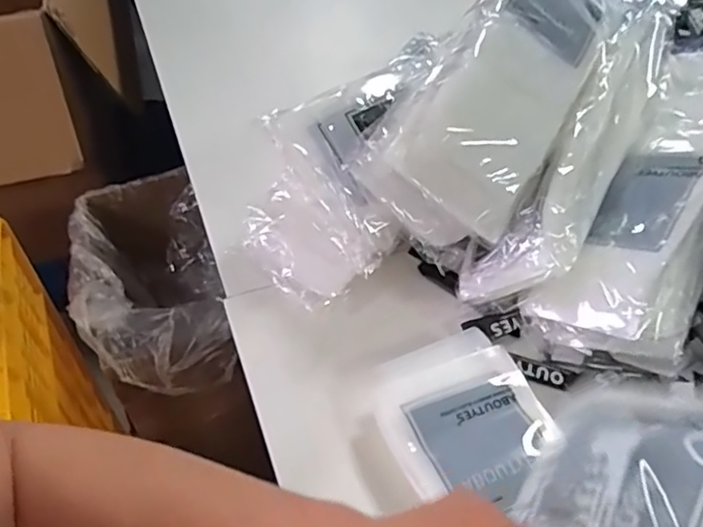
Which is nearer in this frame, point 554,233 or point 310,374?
point 554,233

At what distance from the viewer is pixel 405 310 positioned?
23.23 inches

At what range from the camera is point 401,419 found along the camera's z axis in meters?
0.476

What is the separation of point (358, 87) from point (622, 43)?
25.8 cm

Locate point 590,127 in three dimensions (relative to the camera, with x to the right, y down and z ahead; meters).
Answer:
(0.210, -0.119, 0.565)

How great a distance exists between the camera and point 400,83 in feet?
2.073

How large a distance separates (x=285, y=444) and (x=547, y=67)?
405mm

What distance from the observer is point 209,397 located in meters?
0.732

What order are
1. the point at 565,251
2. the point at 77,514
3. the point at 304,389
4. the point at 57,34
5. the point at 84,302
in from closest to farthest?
the point at 77,514, the point at 565,251, the point at 304,389, the point at 84,302, the point at 57,34

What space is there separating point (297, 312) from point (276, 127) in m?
0.172

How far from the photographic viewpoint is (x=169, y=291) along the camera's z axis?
39.00 inches

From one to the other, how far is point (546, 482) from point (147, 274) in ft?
2.568

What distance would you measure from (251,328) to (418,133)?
232 mm

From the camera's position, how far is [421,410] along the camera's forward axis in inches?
18.82

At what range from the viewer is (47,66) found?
0.931 m

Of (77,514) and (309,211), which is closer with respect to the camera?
(77,514)

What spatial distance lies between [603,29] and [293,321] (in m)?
0.416

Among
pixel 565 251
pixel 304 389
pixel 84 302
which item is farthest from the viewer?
pixel 84 302

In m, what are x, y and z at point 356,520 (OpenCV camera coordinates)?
(0.002, 0.127, 0.303)

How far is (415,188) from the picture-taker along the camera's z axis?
1.771ft

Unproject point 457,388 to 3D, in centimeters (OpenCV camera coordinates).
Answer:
(8.4, 9.9, 49.1)

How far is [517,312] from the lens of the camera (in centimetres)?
55.8
